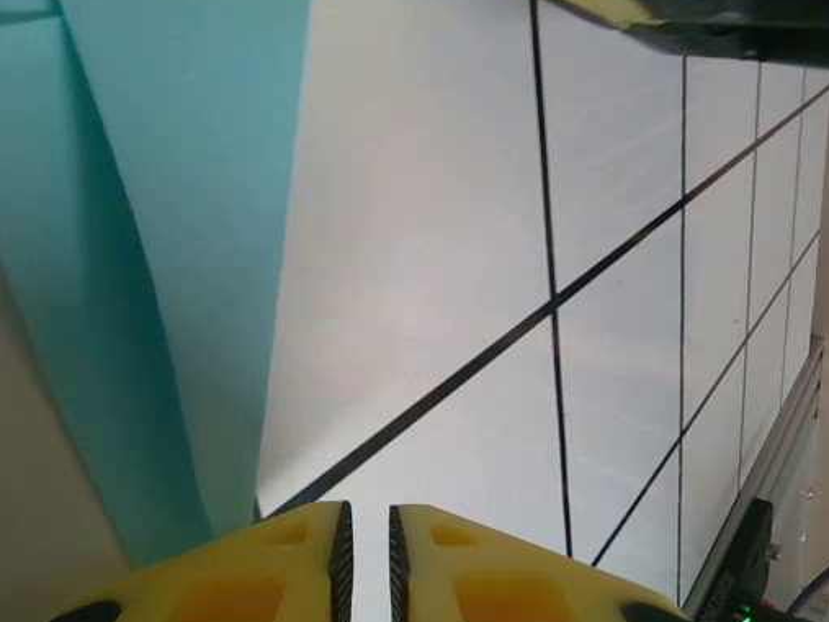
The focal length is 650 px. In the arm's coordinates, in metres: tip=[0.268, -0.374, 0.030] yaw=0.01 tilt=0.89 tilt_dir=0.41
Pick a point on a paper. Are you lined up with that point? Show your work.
Paper: at (7, 89)
Spot straight below the gripper: (283, 493)
Gap right in the picture ≈ -0.038 m
Gap up in the picture ≈ 0.059 m
Picture right, in the arm's axes = (cos(yaw), sin(yaw)) = (cos(0.01), sin(0.01)) = (1.000, 0.010)
Picture up, in the arm's axes = (-sin(yaw), cos(yaw)) = (-0.010, 1.000)
Move = gap right · picture right + gap up · picture up = -0.038 · (1.000, 0.010) + 0.059 · (-0.010, 1.000) = (-0.039, 0.059) m
Target = tip + move = (0.268, -0.374) + (-0.039, 0.059) = (0.229, -0.315) m
Length of the move = √((-0.039)² + 0.059²) = 0.071 m
Lined up (within 0.02 m)? 0.071 ≥ 0.02, so no
